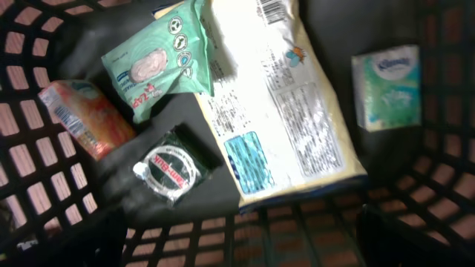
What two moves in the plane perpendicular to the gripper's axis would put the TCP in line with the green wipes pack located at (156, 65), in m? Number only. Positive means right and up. -0.069, 0.035
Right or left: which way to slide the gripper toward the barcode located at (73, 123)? left
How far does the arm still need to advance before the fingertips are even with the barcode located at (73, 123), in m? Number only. 0.118
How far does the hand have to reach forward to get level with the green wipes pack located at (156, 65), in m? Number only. 0.134
